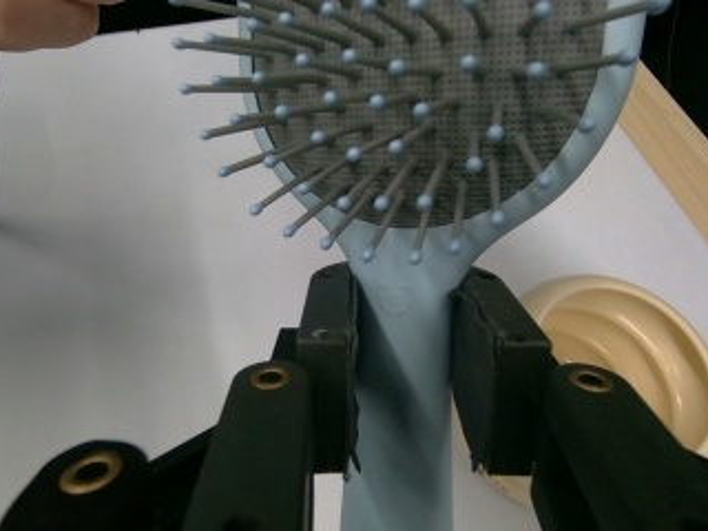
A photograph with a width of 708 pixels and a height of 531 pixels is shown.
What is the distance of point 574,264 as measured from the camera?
1.128 feet

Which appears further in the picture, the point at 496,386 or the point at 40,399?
the point at 40,399

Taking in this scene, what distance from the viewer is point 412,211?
85mm

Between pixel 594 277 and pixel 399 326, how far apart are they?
174 mm

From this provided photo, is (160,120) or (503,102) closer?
(503,102)

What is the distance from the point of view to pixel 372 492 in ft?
0.28

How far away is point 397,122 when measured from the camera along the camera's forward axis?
8.1cm

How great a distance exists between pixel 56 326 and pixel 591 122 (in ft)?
1.06

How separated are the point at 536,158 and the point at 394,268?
0.099 feet

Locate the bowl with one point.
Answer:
(627,355)

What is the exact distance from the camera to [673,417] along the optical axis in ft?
0.72

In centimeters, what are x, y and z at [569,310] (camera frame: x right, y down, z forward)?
(11.0, 2.3, 24.4)

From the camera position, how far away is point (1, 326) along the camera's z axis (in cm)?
29.8

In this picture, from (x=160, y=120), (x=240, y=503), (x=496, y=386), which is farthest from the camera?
(x=160, y=120)

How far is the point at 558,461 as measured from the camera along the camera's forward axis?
0.06 meters

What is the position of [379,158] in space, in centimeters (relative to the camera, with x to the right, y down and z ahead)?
(0.4, -1.9, 8.3)

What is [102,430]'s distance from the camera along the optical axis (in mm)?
274
